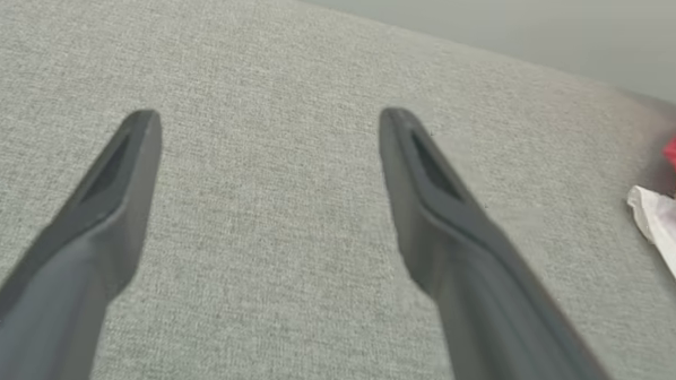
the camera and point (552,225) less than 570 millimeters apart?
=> yes
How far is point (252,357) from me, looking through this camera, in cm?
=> 19.4 centimeters
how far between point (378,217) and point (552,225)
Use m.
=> 0.094 meters
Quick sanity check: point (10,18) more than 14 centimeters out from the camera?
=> yes
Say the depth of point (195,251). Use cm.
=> 21.0 centimeters
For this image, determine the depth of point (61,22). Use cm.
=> 27.2 centimeters
